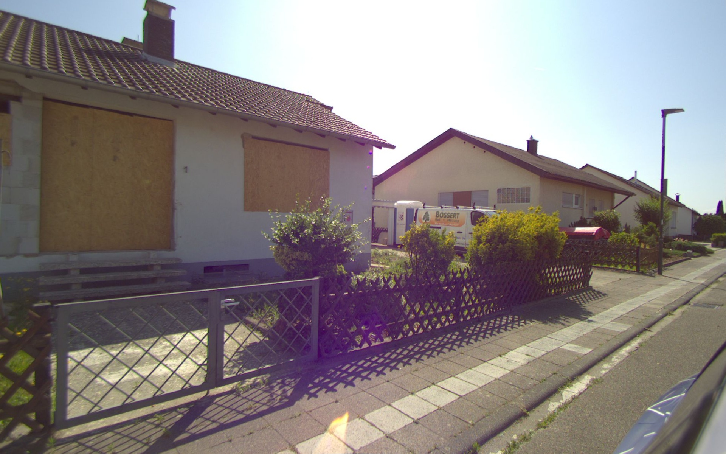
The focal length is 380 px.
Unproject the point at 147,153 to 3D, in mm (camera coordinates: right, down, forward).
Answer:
(-4063, -1293, 7245)

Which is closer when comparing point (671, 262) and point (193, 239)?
point (193, 239)

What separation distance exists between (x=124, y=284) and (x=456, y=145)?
18.7m

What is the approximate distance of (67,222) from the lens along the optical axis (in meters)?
6.48

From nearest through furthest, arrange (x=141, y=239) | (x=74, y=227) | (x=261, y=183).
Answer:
(x=74, y=227) < (x=141, y=239) < (x=261, y=183)

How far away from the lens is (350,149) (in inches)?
401

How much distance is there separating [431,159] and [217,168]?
17.1 metres

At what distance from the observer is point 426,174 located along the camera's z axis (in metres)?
23.3

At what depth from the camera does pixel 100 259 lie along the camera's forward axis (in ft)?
20.8

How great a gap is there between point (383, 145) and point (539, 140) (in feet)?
68.3

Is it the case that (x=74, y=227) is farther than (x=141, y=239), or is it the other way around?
(x=141, y=239)

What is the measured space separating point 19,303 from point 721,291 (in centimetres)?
1365

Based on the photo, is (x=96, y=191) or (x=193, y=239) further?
(x=193, y=239)

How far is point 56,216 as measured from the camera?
6.39 metres

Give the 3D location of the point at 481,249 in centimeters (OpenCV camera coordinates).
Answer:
(253, 53, 769)

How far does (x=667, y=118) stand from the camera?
1195 cm

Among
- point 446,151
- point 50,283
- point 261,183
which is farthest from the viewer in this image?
point 446,151

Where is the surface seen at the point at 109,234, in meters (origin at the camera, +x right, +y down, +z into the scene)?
(-4.57, 0.21, 6.89)

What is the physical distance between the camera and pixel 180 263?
739cm

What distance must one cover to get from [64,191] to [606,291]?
11.0 meters

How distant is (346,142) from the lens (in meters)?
10.1

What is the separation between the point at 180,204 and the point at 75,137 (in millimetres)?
1980

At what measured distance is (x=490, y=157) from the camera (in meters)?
20.0
